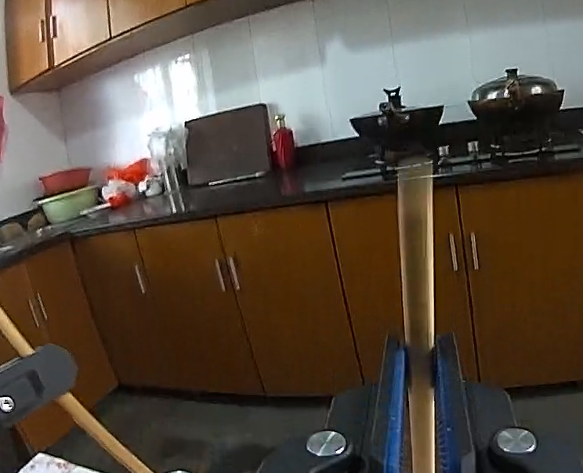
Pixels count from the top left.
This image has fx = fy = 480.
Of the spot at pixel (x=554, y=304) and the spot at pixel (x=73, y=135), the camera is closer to the spot at pixel (x=554, y=304).
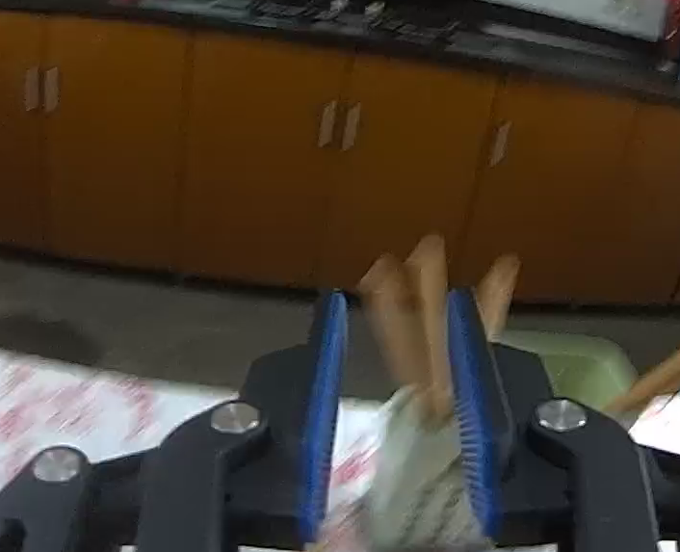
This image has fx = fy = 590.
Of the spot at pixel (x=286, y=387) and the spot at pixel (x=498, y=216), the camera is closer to the spot at pixel (x=286, y=387).
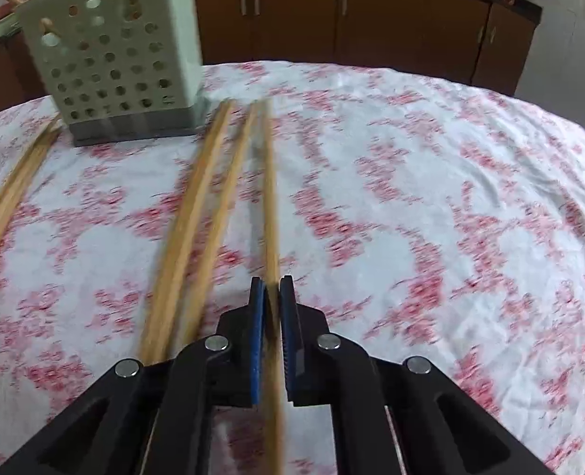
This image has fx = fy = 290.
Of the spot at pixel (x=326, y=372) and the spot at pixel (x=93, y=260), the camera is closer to the spot at pixel (x=326, y=372).
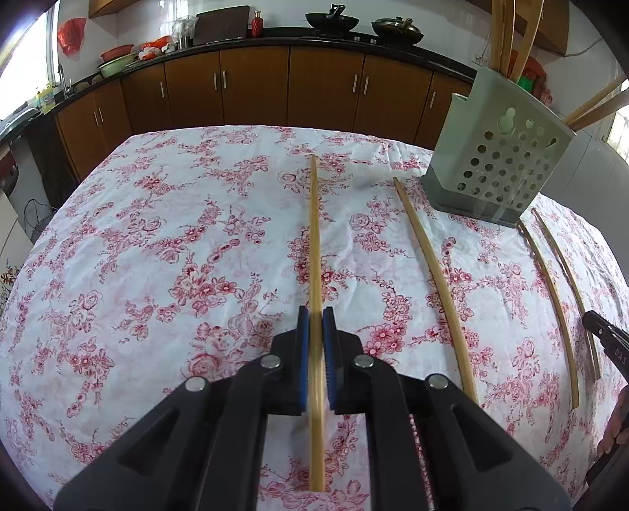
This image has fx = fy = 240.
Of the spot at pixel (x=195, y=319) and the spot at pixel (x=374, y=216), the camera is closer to the spot at pixel (x=195, y=319).
